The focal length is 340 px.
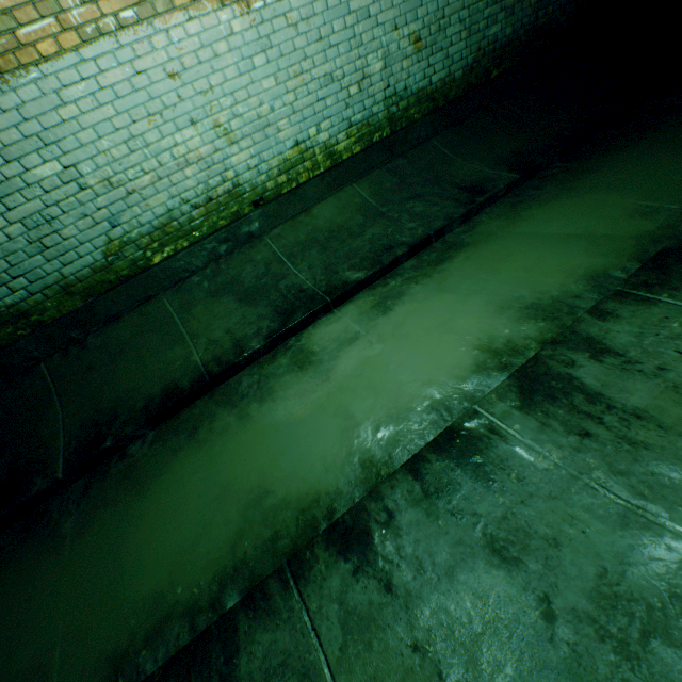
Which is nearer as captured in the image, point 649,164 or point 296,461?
point 296,461

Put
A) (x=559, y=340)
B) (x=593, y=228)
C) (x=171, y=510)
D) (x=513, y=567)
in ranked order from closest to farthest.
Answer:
(x=513, y=567)
(x=559, y=340)
(x=171, y=510)
(x=593, y=228)

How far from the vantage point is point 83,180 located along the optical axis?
300 centimetres

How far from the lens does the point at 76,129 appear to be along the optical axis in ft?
9.28

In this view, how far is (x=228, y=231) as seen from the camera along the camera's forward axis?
3711 millimetres

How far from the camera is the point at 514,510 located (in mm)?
1436

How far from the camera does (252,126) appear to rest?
347 cm

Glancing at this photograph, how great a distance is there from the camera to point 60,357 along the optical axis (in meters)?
3.30

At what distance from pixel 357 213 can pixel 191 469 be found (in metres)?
3.07

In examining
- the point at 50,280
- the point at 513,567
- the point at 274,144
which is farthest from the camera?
the point at 274,144

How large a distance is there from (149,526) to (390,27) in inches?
203

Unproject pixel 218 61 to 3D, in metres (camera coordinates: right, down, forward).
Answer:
(-1.11, -2.54, 3.10)

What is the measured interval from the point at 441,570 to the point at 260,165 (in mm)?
3855

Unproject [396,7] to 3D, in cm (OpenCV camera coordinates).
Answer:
(60, -358, 366)

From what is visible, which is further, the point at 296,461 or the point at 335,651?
the point at 296,461

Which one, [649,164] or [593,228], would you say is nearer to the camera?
[593,228]

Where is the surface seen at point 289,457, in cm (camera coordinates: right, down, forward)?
(-33, 75, 219)

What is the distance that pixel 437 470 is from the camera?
169 centimetres

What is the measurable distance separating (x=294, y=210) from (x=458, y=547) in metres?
3.65

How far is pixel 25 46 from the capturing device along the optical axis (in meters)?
2.49

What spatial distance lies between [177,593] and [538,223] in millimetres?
3857

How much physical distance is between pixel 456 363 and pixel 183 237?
3042 mm

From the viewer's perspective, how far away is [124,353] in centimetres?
330
